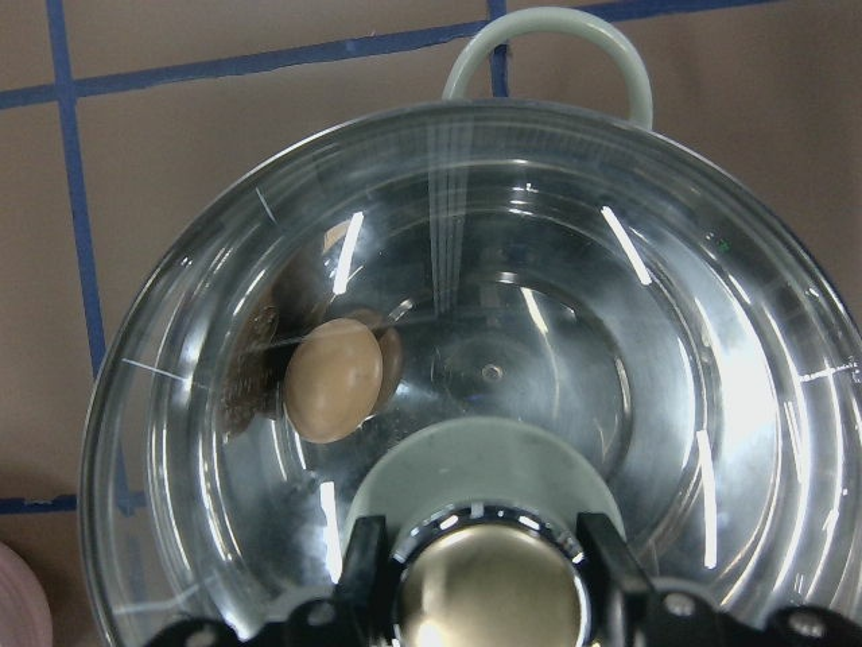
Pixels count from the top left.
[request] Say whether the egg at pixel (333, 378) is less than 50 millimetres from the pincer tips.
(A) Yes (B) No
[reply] B
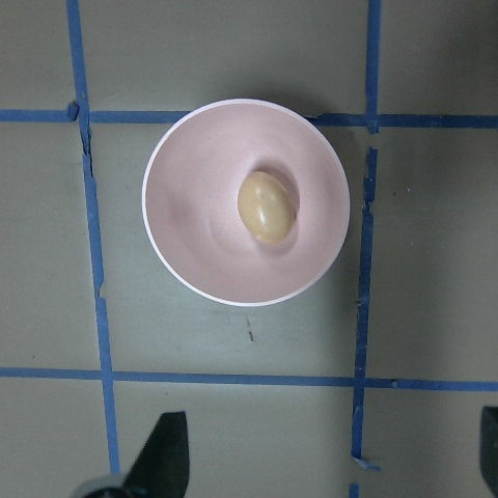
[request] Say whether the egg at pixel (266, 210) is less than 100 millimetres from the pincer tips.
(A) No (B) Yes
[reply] A
